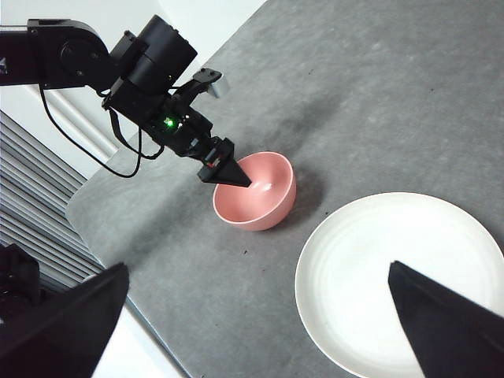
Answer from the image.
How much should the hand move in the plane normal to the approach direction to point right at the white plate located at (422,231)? right: 17.8 cm, then down: 11.3 cm
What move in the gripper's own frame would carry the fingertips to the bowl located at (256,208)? left: 0.3 cm, then down: 14.2 cm, then forward: 36.5 cm
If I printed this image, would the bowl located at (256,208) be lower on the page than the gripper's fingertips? no
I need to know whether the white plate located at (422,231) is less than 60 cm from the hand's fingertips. yes
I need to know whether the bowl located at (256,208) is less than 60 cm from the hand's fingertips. yes
